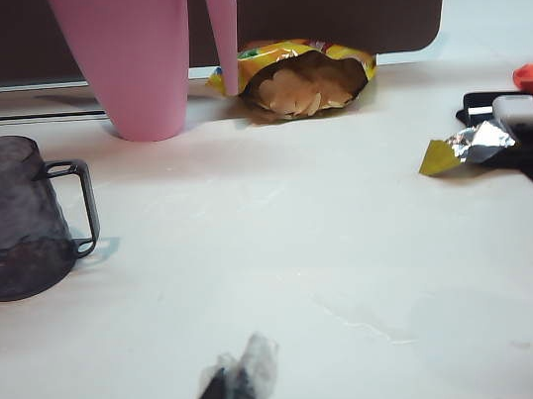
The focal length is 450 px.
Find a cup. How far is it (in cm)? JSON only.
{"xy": [16, 249], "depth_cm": 30.6}
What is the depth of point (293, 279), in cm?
32.2
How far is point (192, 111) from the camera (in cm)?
62.7
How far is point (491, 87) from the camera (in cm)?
59.9
